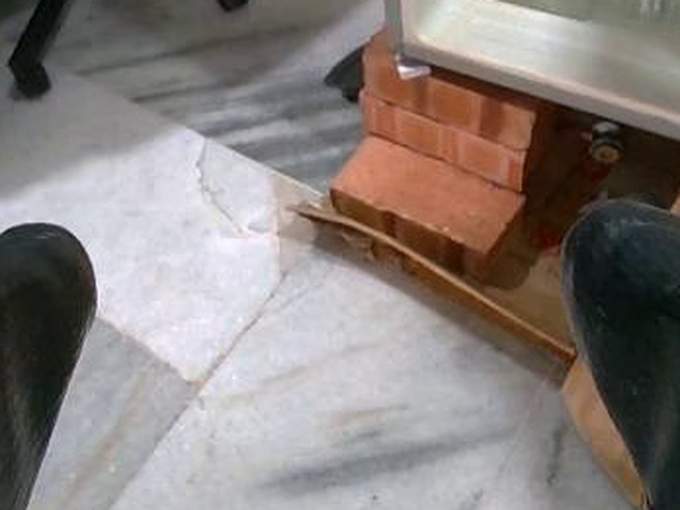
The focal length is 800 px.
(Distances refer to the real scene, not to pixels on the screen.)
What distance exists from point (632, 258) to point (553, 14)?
2.601 ft

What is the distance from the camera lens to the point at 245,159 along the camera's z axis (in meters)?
1.08

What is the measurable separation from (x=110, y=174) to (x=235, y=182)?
18.5 cm

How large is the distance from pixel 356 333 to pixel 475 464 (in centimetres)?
19.5

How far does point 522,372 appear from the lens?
87.8 centimetres

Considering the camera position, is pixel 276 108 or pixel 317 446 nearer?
pixel 317 446

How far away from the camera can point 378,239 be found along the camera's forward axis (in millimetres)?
927

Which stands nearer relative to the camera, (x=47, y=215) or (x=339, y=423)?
(x=339, y=423)

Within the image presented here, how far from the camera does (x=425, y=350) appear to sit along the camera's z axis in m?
0.90

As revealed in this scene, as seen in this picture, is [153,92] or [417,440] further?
[153,92]

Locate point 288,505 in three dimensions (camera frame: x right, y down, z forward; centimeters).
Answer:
(-5.4, 25.6, 82.3)

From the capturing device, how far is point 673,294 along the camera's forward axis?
78mm

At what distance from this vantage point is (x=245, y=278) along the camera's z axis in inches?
38.46

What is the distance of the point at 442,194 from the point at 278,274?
221 millimetres

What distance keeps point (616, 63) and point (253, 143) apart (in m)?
0.51

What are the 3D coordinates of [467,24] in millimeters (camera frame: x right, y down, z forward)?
(133, -240, 824)

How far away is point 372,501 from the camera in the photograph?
81.7 centimetres

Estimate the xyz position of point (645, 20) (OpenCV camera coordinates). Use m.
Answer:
(0.294, -0.226, 0.772)

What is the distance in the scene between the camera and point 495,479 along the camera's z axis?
818 millimetres

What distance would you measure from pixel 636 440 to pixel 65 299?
0.07 m

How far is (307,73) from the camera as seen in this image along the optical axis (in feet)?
3.81
